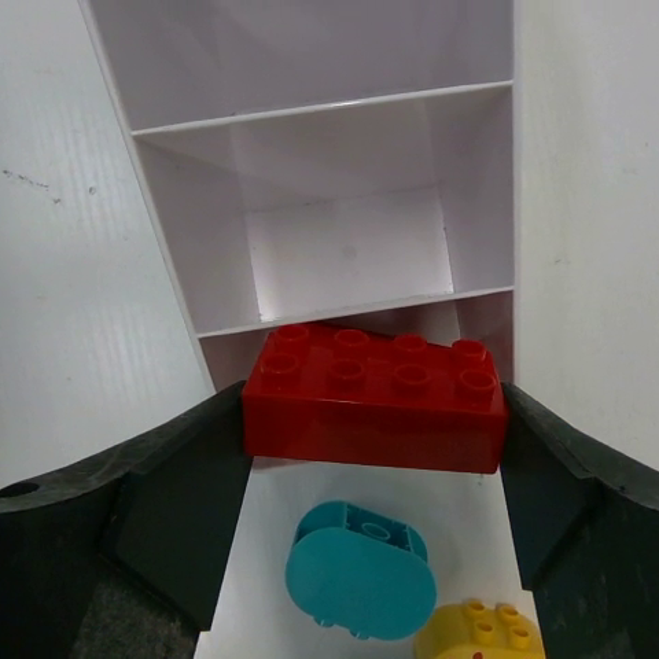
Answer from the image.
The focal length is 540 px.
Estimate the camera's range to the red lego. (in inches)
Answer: 5
